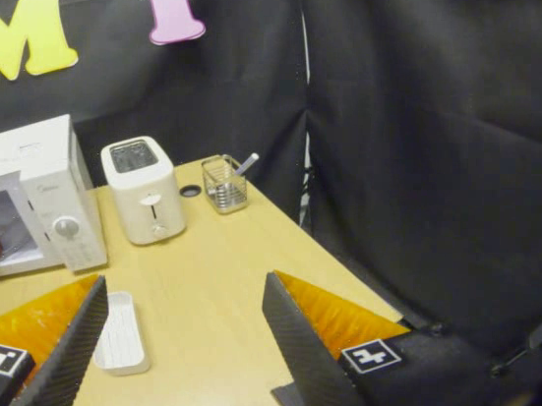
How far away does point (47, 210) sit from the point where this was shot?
389 millimeters.
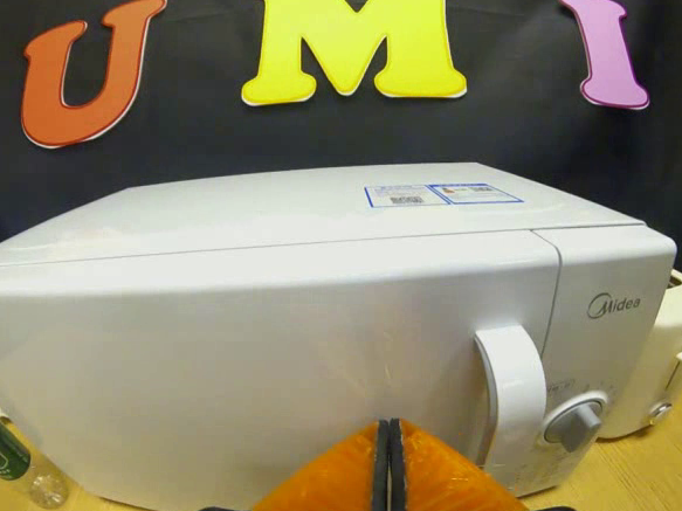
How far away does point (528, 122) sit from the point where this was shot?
511 millimeters.
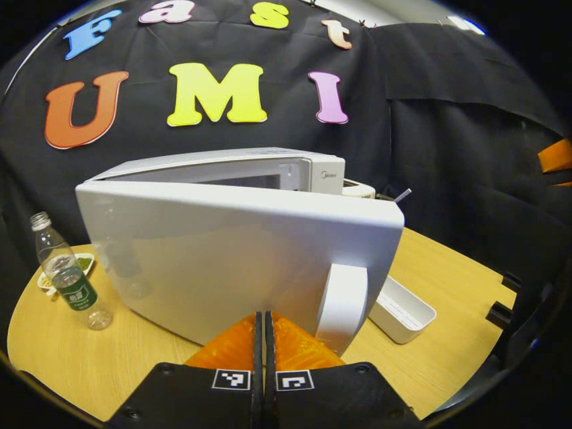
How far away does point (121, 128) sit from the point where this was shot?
449 millimeters.
